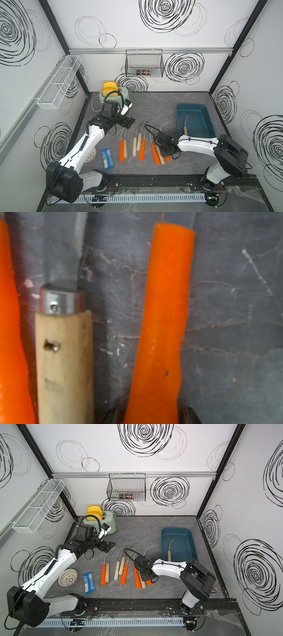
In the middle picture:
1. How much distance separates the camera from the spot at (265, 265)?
Roughly 7.3 cm
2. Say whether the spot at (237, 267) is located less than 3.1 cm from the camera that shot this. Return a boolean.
False
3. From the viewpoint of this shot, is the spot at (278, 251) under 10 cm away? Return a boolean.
True
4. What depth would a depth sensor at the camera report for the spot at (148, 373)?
Roughly 7.5 cm
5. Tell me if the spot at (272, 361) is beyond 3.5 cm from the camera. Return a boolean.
True
